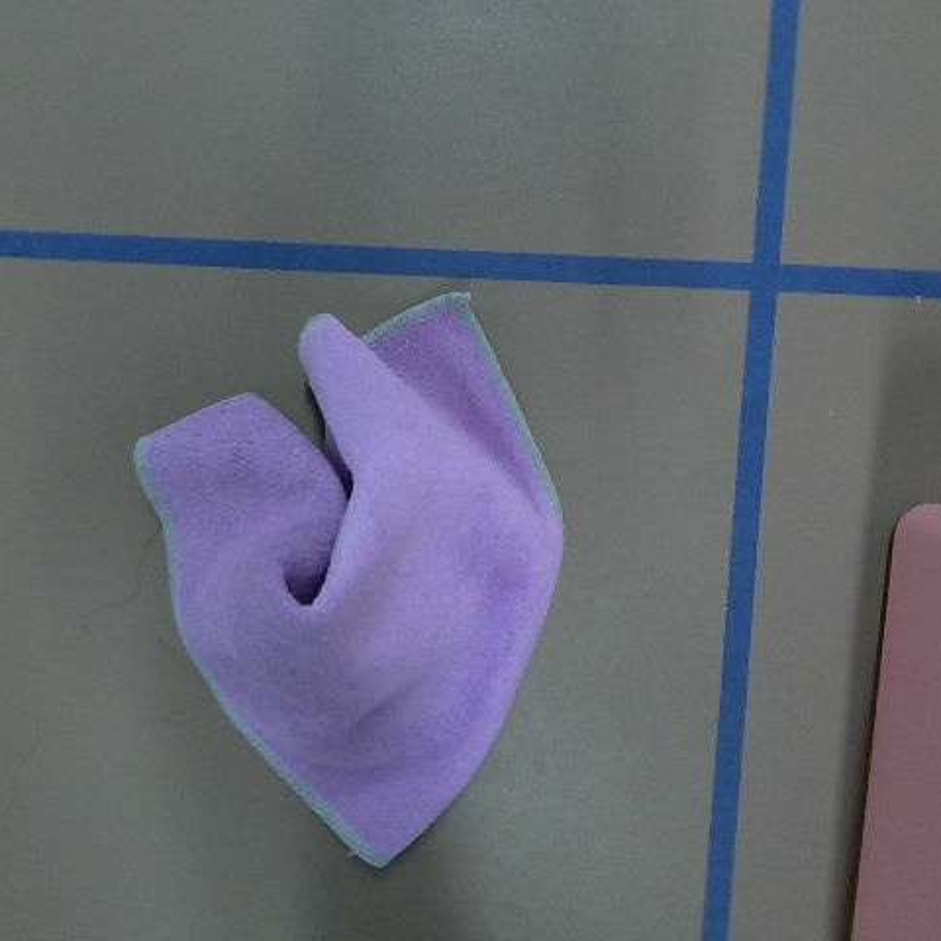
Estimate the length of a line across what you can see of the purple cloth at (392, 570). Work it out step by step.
Physical span ≈ 14.8 cm
Edges: (196, 663), (554, 495)
Span in the image = √((554 − 196)² + (663 − 495)²) = 395 px
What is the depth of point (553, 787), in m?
0.351
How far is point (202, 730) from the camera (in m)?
0.353
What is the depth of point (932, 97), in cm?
32.9
